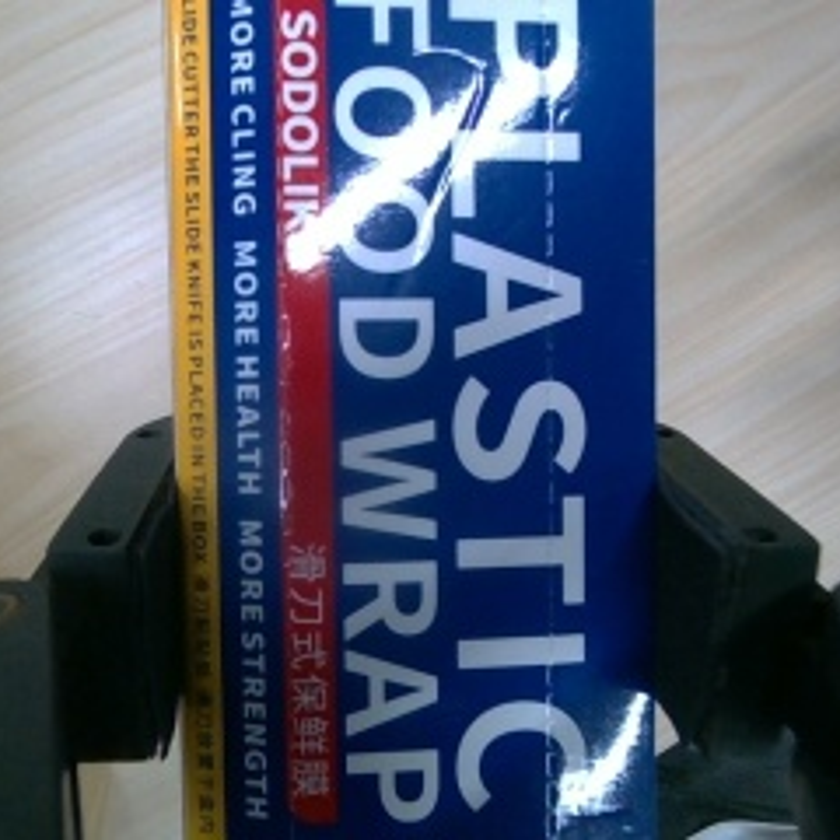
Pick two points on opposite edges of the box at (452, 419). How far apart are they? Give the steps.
Real size ≈ 5.1 cm
Opposite edges: (176, 419), (652, 419)
Size in pixels = 652 - 176 = 476 px
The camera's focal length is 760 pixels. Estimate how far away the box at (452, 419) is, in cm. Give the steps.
Depth = focal length * real size / size in pixels = 760 * 5.1 / 476 = 8.1 cm
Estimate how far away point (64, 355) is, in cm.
28.4
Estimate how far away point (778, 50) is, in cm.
31.7
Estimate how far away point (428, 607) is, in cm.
8.1
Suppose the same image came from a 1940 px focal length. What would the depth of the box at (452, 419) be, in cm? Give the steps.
Depth = focal length * real size / size in pixels = 1940 * 5.1 / 476 = 20.8 cm
